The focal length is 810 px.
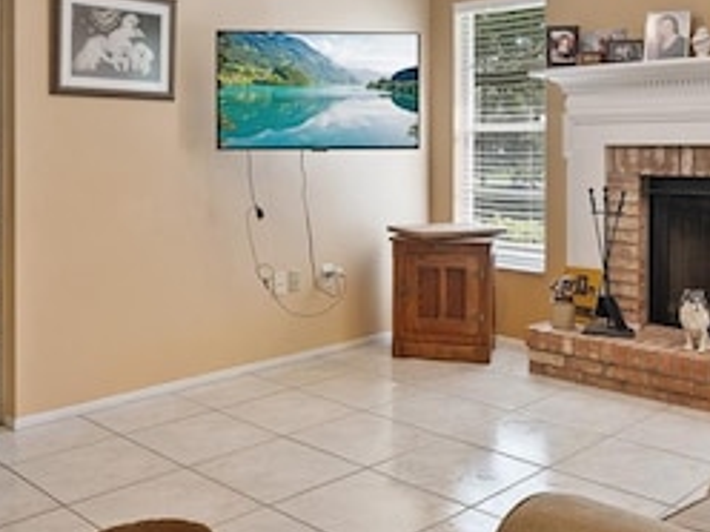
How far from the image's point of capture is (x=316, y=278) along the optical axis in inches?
181

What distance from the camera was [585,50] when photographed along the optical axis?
4.28 m

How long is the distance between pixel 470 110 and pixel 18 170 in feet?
9.12

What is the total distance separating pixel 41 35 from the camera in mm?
3328

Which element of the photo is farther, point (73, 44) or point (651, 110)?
point (651, 110)

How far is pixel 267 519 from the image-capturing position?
2706mm

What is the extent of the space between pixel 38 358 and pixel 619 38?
3207mm

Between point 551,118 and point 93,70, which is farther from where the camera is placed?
point 551,118

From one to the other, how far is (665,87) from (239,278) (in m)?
2.37

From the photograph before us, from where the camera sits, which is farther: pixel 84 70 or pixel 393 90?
pixel 393 90

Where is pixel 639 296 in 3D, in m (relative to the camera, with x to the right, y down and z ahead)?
(1.46, 0.13, 4.25)

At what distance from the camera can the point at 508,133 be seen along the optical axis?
4851 mm

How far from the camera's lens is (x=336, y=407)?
12.4ft

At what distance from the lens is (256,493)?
9.50ft

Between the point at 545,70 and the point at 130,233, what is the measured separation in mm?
2320

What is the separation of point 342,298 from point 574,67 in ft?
6.02

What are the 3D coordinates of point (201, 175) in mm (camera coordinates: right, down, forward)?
(-766, -466, 4004)

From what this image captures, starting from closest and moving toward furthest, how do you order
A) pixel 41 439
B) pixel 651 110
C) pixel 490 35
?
1. pixel 41 439
2. pixel 651 110
3. pixel 490 35

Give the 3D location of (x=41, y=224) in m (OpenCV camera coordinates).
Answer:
(-1.34, -0.19, 3.44)

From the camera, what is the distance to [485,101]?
16.2ft

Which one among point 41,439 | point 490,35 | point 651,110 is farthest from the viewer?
point 490,35

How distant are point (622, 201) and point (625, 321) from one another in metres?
0.62

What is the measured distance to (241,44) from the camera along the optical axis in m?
3.88
